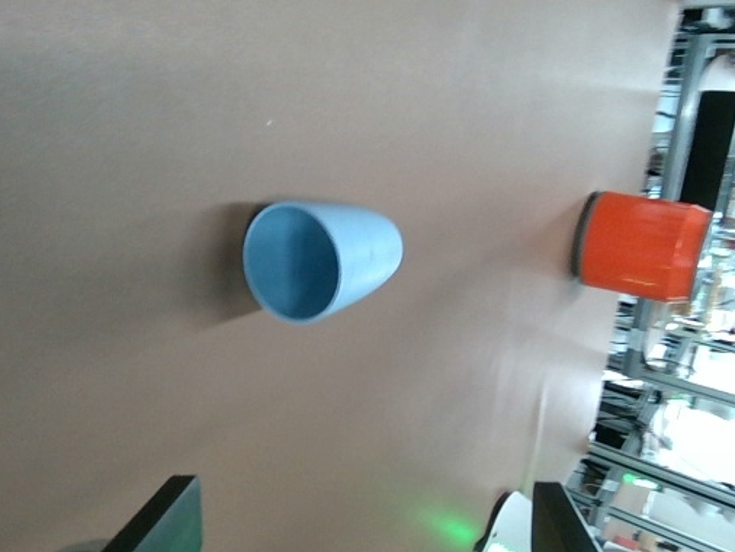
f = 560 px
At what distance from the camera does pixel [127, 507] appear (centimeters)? 34.3 cm
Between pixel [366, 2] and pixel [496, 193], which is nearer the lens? pixel [366, 2]
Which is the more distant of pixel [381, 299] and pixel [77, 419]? pixel [381, 299]
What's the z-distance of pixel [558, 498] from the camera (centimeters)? 13.1 cm
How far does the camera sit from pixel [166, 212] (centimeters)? 32.6 cm
